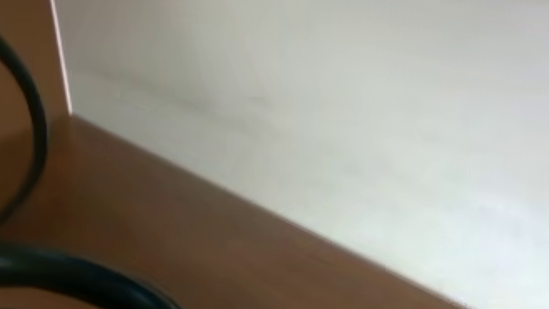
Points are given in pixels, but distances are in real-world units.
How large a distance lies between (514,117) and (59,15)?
822 mm

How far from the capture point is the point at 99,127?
105.6cm

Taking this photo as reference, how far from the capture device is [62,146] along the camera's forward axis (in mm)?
990

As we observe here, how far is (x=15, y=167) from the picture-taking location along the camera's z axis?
90.7 centimetres

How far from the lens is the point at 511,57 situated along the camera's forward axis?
1.743 feet

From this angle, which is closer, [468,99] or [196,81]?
[468,99]

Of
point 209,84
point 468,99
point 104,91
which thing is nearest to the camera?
point 468,99

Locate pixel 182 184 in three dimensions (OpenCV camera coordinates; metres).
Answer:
(-0.152, 0.050, 0.881)

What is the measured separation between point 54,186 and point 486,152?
2.125 ft

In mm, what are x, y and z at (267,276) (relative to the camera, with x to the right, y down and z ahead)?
(-10, 157, 692)

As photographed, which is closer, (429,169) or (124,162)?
(429,169)

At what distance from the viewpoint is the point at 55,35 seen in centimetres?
104.1

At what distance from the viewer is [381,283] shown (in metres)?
0.689

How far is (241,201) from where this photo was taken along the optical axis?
841mm

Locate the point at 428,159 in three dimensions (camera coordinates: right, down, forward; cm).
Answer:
(16.9, 0.6, 62.2)

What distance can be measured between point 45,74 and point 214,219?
0.511 metres

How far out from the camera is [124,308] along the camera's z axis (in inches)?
3.18

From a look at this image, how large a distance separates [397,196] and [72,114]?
2.414ft

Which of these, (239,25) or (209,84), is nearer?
(239,25)

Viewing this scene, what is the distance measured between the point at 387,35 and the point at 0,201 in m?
0.625

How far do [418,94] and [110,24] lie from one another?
55.4 centimetres

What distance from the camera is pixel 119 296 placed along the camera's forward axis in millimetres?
81

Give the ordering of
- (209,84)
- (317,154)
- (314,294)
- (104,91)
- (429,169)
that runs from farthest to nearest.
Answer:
(104,91), (209,84), (317,154), (314,294), (429,169)
